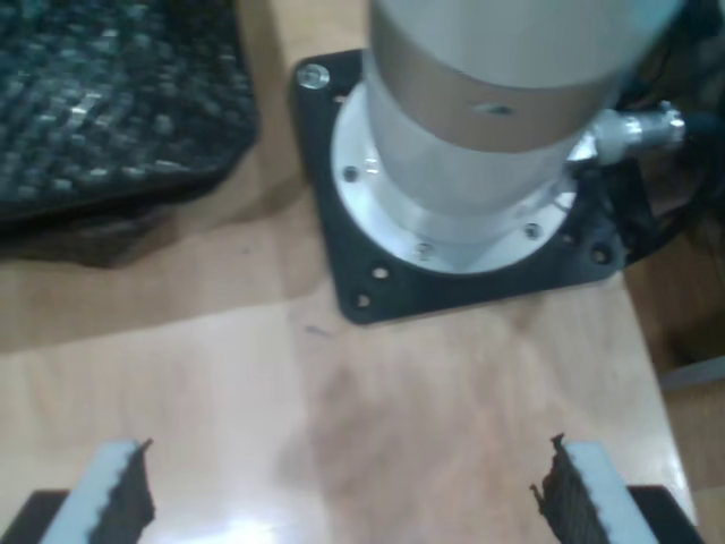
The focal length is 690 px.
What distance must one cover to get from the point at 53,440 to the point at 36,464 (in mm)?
12

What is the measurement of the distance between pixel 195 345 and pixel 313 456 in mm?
77

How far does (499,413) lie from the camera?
0.33 metres

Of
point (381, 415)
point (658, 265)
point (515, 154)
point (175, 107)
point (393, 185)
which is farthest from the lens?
point (658, 265)

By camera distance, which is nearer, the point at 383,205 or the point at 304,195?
the point at 383,205

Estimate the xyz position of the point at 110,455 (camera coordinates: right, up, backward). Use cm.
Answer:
(-4.7, -3.3, -13.0)

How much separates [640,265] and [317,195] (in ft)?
2.81

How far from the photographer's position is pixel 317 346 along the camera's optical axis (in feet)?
1.09

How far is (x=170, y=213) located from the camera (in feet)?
1.14

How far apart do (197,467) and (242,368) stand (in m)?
0.05

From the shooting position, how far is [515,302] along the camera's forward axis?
341mm

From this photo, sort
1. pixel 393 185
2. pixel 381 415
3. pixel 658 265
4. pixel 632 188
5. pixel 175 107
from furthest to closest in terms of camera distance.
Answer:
pixel 658 265, pixel 632 188, pixel 381 415, pixel 393 185, pixel 175 107

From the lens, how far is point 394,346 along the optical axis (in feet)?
1.10

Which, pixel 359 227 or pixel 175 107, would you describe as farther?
pixel 359 227

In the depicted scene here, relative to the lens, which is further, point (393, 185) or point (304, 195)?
point (304, 195)

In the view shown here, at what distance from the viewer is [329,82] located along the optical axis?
0.36 m

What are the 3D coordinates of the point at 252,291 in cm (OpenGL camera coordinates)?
(-5.5, -0.7, -33.9)

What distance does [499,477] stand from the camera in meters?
0.32

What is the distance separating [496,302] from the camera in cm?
34.1

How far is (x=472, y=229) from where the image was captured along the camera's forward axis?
32.1cm

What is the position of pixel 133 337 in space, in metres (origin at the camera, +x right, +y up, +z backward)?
(-0.110, -0.029, -0.332)

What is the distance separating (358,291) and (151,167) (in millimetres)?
122

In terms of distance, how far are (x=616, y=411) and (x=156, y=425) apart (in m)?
0.22
